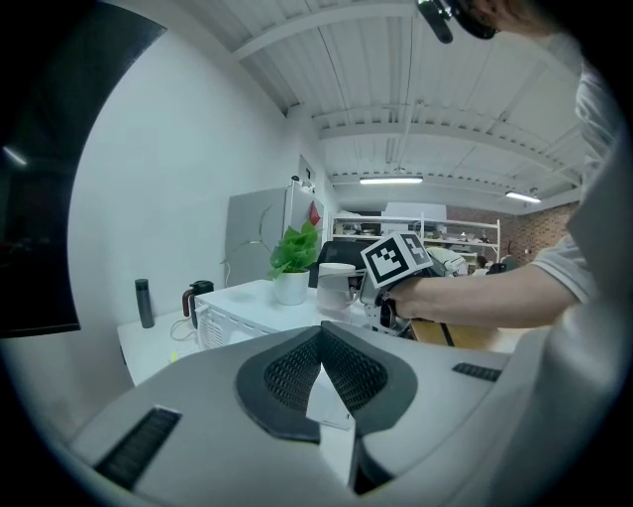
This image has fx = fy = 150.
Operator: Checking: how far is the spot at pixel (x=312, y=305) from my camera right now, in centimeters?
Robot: 36.9 centimeters
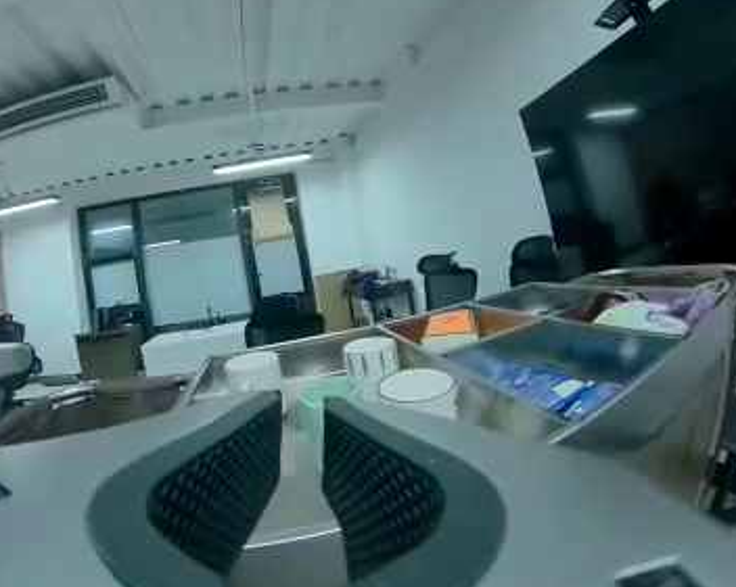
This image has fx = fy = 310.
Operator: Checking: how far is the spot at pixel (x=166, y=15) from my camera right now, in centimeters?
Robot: 120.2 centimeters
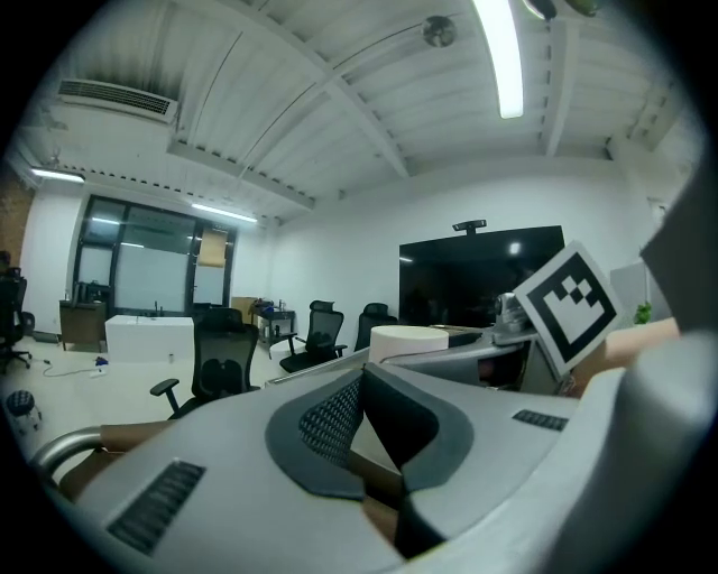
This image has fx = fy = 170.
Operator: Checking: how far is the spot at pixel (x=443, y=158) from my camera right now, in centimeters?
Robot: 159.5 centimeters
